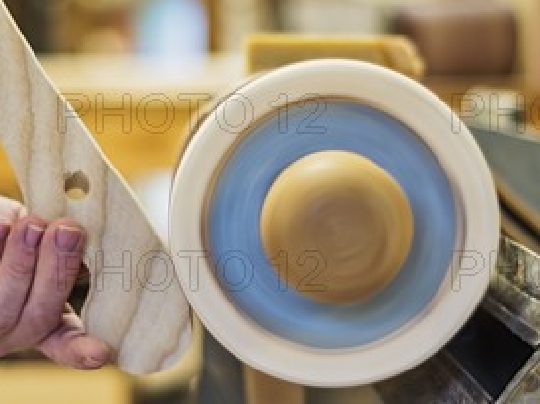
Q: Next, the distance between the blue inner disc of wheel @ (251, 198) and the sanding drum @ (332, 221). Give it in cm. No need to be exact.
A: Around 5 cm.
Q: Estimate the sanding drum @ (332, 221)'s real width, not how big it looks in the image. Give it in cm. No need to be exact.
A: Around 18 cm.
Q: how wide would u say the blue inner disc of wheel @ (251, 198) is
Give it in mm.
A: Around 141 mm.
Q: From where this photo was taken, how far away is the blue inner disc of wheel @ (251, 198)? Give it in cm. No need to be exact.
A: Around 117 cm.
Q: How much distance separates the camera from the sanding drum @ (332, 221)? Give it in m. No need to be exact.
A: Around 1.15 m.
